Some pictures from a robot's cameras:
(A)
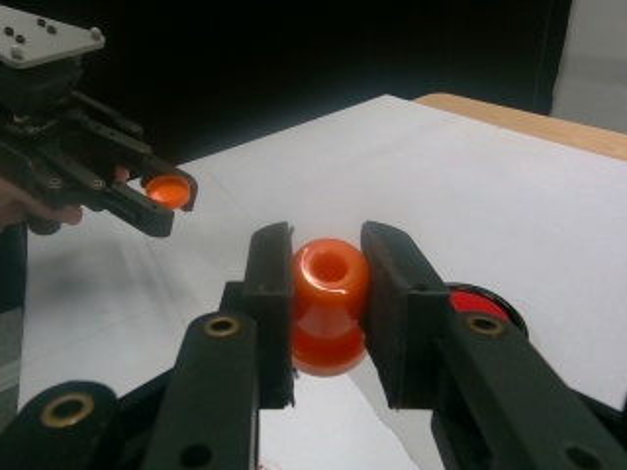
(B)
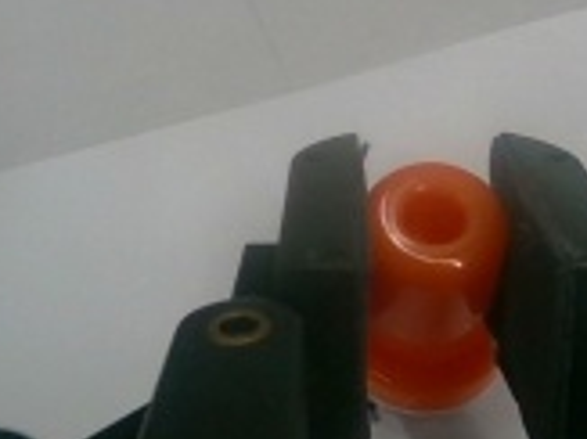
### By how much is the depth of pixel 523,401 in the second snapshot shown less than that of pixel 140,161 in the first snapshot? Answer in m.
0.192 m

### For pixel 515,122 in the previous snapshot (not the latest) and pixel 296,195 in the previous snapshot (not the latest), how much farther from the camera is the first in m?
0.113 m

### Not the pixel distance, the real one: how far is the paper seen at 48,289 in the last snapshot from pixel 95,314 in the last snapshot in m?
0.010 m

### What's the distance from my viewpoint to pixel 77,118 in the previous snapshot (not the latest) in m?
0.263 m

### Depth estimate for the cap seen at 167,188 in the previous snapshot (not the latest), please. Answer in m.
0.262 m

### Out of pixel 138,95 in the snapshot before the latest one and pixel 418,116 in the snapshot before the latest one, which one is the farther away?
pixel 138,95 in the snapshot before the latest one

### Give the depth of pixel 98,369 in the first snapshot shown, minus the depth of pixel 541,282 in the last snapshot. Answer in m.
0.188 m

